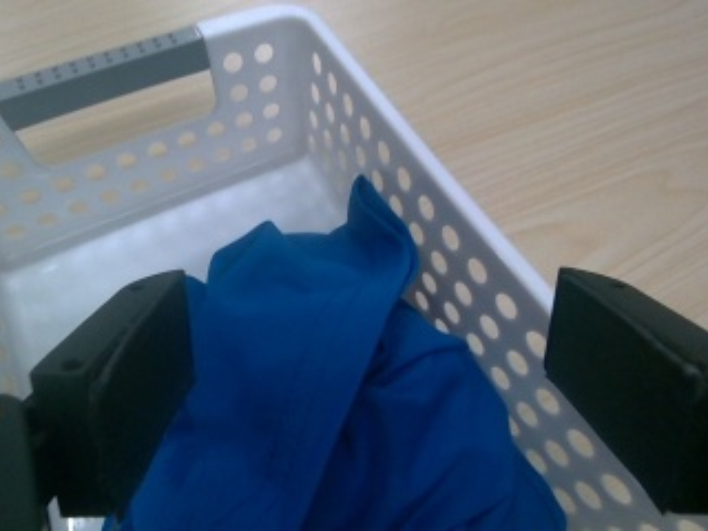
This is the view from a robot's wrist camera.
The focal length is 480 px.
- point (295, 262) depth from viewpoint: 175 mm
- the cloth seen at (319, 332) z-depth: 134 mm
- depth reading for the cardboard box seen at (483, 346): not in the image
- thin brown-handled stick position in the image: thin brown-handled stick not visible
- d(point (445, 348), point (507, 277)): 28 mm
